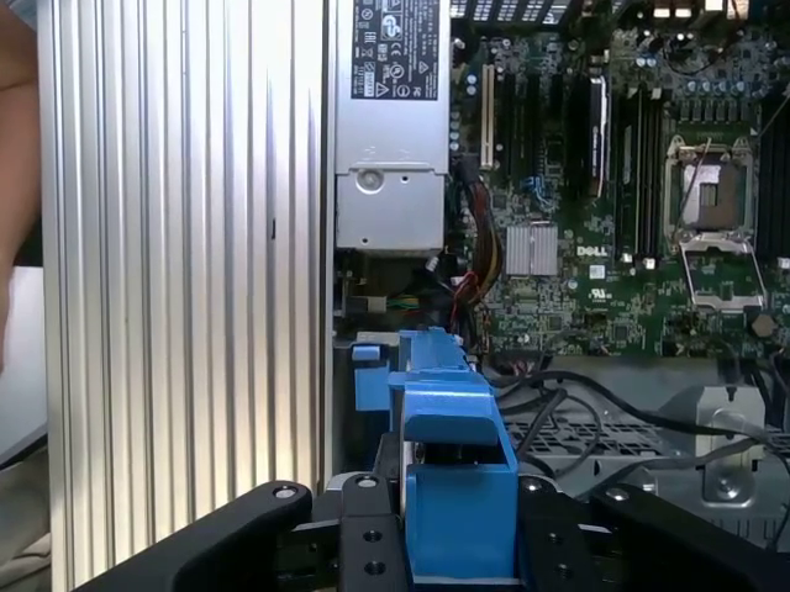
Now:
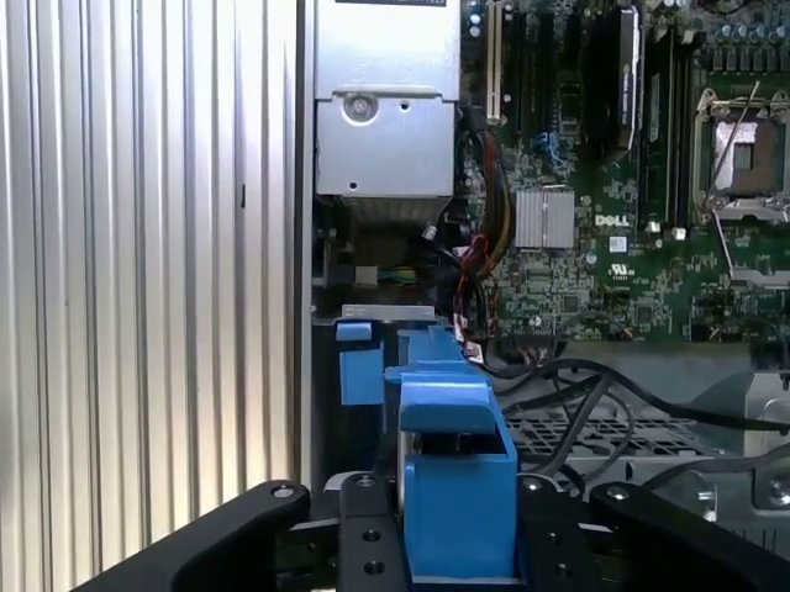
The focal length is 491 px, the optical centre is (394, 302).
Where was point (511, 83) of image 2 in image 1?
[503, 133]
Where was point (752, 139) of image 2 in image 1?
[716, 180]
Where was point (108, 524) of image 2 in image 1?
[160, 508]
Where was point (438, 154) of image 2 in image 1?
[431, 215]
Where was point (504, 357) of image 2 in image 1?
[497, 368]
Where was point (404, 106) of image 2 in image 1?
[404, 178]
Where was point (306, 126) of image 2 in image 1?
[328, 196]
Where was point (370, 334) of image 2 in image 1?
[379, 355]
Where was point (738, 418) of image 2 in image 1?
[692, 425]
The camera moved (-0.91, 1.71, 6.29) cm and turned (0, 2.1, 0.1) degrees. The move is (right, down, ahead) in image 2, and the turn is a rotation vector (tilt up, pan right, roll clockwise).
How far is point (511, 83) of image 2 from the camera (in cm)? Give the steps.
Same point in image 1: (503, 133)
Lens distortion: small
Corrected for the turn = (503, 133) rotated by (0, -2.1, -0.1) degrees = (484, 134)
Disparity in y = 134 - 83 = 51 px
Pixels from centre = 134 - 302 = -168 px
Depth = (focal length × move down - pixels from centre × move ahead) / disparity = (491 × 1.71 - (-168) × 6.29) / 51 = (839.61 - (-1056.72)) / 51 = 1896.33 / 51 = 37.2 cm
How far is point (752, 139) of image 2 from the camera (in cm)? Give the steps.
Same point in image 1: (716, 180)
Lens distortion: small
Corrected for the turn = (716, 180) rotated by (0, -2.1, -0.1) degrees = (691, 182)
Disparity in x = 691 - 752 = -61 px
Pixels from centre = 691 - 394 = 297 px
Depth = (focal length × move right - pixels from centre × move ahead) / disparity = (491 × (-0.91) - 297 × 6.29) / (-61) = (-446.81 - 1868.13) / (-61) = -2314.94 / (-61) = 37.9 cm
